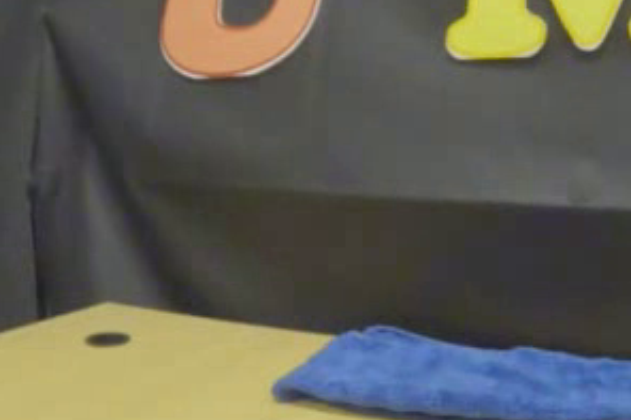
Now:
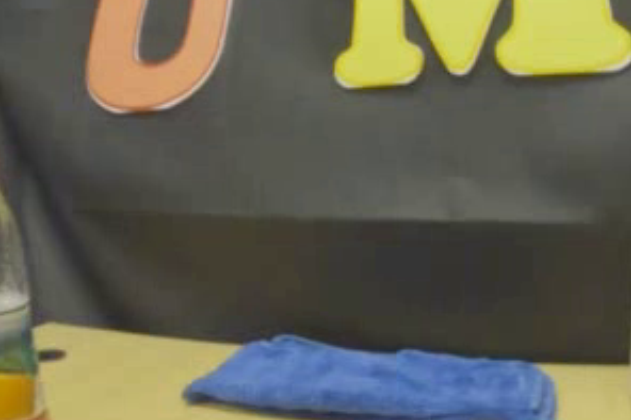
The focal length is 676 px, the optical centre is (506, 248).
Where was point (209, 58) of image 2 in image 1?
[302, 24]
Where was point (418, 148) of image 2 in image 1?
[538, 127]
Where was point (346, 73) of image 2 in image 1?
[459, 44]
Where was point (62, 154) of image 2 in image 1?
[131, 121]
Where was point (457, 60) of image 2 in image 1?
[585, 35]
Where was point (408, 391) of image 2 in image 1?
[532, 392]
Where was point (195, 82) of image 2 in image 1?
[284, 48]
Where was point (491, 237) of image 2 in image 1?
[618, 227]
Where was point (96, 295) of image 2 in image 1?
[160, 273]
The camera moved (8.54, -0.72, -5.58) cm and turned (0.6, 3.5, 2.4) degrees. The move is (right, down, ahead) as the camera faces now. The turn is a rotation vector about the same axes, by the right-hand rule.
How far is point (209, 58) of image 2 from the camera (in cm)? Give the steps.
Match in image 1: (302, 24)
Lens distortion: too large to triangulate
Depth by eye ≈ 80.6 cm
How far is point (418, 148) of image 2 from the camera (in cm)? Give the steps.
Match in image 1: (538, 127)
Lens distortion: too large to triangulate
Depth by eye ≈ 74.3 cm
